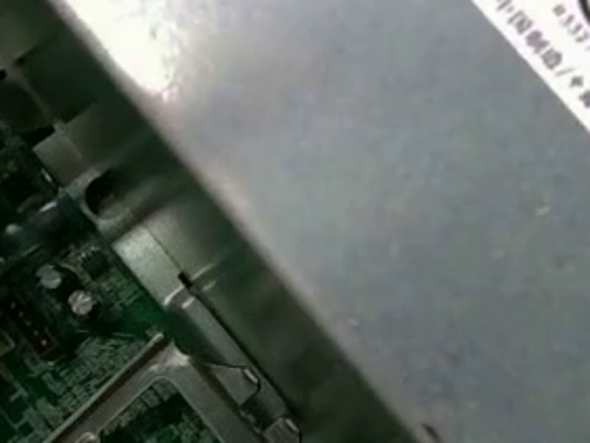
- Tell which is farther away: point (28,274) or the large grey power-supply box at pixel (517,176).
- Point (28,274)
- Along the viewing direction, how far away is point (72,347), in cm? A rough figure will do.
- 18 centimeters
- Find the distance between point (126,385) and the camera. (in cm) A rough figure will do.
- 18 centimeters
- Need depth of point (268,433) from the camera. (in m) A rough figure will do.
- 0.18 meters
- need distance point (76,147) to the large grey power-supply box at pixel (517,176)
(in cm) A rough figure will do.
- 16 centimeters
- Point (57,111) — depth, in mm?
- 199 millimeters
